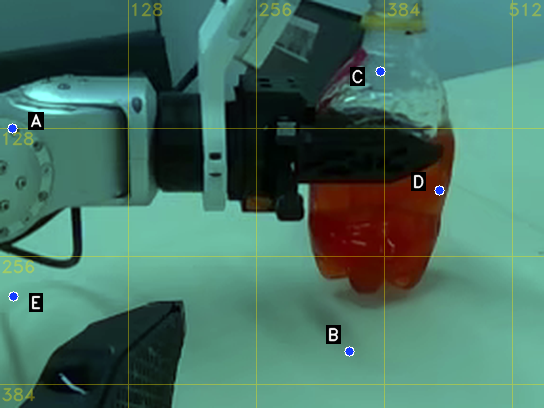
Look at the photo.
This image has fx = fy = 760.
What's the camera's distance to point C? 0.364 m
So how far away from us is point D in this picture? 0.386 m
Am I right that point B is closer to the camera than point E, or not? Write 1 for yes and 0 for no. 1
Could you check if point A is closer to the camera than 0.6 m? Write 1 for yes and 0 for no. 1
